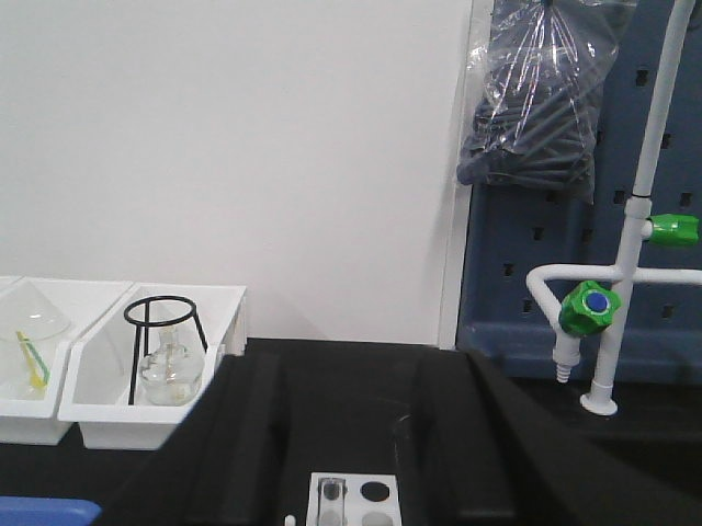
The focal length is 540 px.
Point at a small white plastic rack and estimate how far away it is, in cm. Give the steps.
Location: (95, 393)
Opposite edges: (82, 434), (214, 286)
Span in pixels = √((214 - 82)² + (434 - 286)²) = 198 px
Actual span ≈ 24.7 cm
Depth = focal length · actual span / span in pixels = 540 · 24.7 / 198 = 67.4 cm
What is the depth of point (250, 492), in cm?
7.4
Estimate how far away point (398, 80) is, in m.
0.734
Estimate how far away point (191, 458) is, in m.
0.080
